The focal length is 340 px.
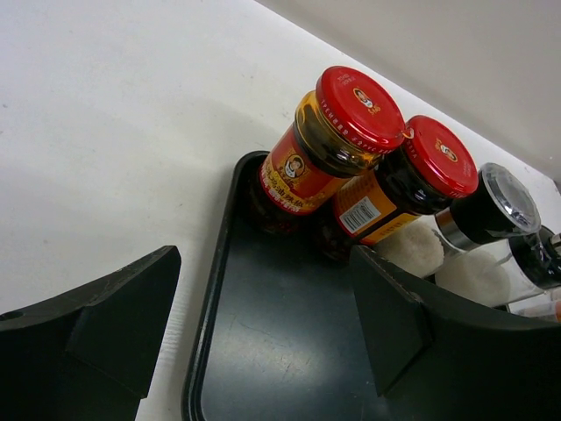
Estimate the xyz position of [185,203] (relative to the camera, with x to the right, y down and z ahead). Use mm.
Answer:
(-71, -10, 275)

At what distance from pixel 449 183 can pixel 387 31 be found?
16.80 inches

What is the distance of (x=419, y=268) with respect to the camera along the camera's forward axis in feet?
1.04

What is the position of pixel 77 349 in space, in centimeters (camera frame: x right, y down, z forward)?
(-4.2, 2.9, 7.3)

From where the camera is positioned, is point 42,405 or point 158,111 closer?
point 42,405

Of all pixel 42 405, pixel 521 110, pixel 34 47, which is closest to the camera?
pixel 42 405

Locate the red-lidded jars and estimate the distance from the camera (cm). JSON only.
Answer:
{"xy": [337, 132], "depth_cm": 20.0}

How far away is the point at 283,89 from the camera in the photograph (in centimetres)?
41.6

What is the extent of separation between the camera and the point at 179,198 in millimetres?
274

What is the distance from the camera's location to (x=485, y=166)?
0.878 ft

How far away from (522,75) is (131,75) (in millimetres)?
627

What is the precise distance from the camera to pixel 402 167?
22.7 cm

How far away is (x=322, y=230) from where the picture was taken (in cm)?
30.2

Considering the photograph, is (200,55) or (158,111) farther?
(200,55)

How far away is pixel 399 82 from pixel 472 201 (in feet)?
1.40

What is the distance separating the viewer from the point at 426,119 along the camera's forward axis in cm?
24.2

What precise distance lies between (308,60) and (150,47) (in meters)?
0.23

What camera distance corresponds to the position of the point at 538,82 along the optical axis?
1.922ft
